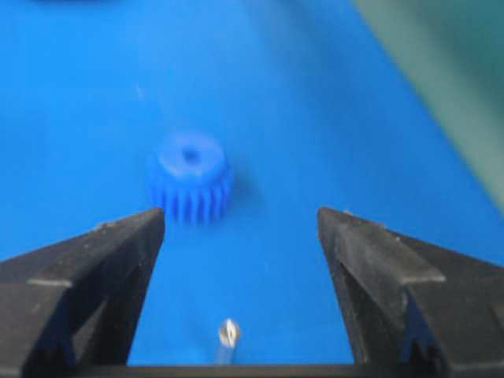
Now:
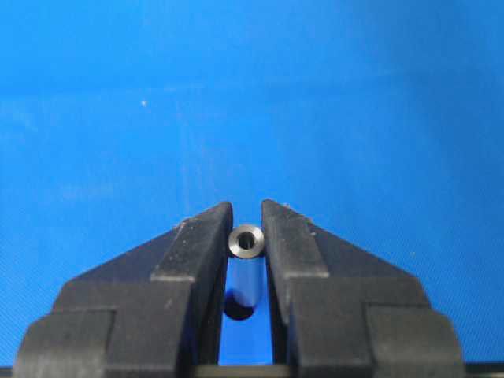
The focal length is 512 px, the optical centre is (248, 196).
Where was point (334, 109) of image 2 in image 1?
[254, 98]
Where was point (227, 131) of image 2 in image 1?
[189, 105]
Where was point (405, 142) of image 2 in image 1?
[296, 115]
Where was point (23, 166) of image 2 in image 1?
[64, 115]
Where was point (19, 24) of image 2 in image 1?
[62, 50]
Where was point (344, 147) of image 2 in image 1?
[259, 116]
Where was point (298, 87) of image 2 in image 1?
[233, 87]
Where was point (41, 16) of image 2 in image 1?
[75, 47]
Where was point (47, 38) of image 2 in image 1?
[79, 57]
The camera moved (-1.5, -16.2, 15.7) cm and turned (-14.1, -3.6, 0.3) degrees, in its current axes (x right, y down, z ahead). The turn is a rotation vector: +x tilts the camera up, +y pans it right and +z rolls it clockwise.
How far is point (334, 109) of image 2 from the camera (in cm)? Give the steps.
Same point in image 1: (254, 98)
Lens distortion: small
Without the rotation = (254, 98) rotated by (14.1, 3.6, -0.3) degrees = (287, -43)
Shift in y = -43 − 109 = -152 px
Pixels from centre = -43 − 196 = -239 px
Depth = (focal length × move down − pixels from centre × move ahead) ÷ shift = (512 × (-16.2) − (-239) × 15.7) ÷ (-152) = (-8294.4 − (-3752.3)) ÷ (-152) = -4542.1 ÷ (-152) = 29.9 cm
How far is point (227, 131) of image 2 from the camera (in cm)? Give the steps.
Same point in image 1: (189, 105)
Lens distortion: small
Without the rotation = (189, 105) rotated by (14.1, 3.6, -0.3) degrees = (217, -33)
Shift in y = -33 − 131 = -164 px
Pixels from centre = -33 − 196 = -229 px
Depth = (focal length × move down − pixels from centre × move ahead) ÷ shift = (512 × (-16.2) − (-229) × 15.7) ÷ (-164) = (-8294.4 − (-3595.3)) ÷ (-164) = -4699.1 ÷ (-164) = 28.7 cm
